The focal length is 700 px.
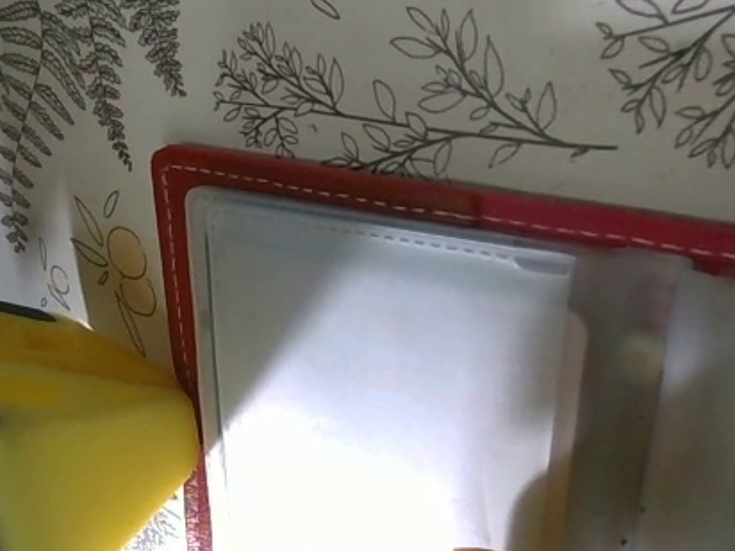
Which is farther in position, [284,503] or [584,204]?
[284,503]

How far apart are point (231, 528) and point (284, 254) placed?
0.206 feet

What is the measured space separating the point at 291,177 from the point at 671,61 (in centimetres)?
5.3

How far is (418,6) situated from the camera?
0.284ft

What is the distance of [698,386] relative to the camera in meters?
0.078

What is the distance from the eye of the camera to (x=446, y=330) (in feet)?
0.305

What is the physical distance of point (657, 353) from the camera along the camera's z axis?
7.9cm

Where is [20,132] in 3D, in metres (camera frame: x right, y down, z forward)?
(-0.068, -0.028, 0.139)

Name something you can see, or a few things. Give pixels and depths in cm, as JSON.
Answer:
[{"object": "grey pocket panel", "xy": [388, 377], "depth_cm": 10.1}]

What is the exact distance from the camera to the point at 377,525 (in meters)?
0.113

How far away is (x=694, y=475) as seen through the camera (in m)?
0.081

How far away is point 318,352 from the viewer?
107mm

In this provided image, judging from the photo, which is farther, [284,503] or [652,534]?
[284,503]

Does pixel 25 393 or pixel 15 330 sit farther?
pixel 15 330

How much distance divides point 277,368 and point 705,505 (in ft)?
0.212

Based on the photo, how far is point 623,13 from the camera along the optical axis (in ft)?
0.244

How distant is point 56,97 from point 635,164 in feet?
0.338

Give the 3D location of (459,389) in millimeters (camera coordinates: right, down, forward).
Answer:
(13, 16, 95)
